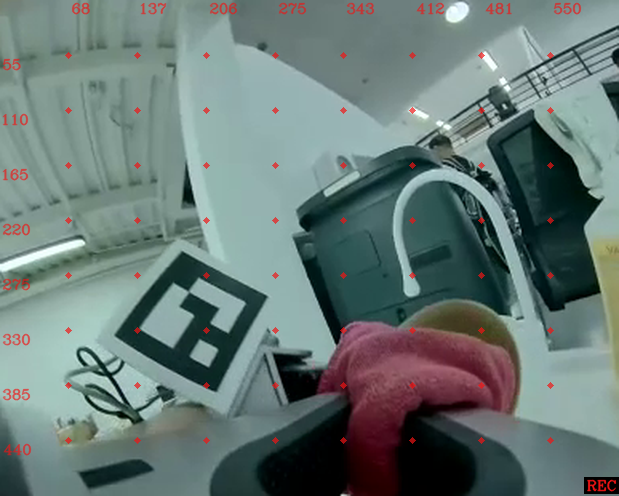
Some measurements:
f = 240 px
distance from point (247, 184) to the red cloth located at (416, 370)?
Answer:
0.909 meters
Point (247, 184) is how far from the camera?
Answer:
0.900 meters
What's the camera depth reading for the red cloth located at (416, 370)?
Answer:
0.077 meters
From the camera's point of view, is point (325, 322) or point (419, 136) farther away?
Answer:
Point (419, 136)
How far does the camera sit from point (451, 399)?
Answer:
0.066 meters
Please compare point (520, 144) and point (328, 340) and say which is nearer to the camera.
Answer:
Point (520, 144)
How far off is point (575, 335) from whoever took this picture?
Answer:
0.688 meters
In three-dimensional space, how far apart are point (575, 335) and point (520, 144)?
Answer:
1.037 meters
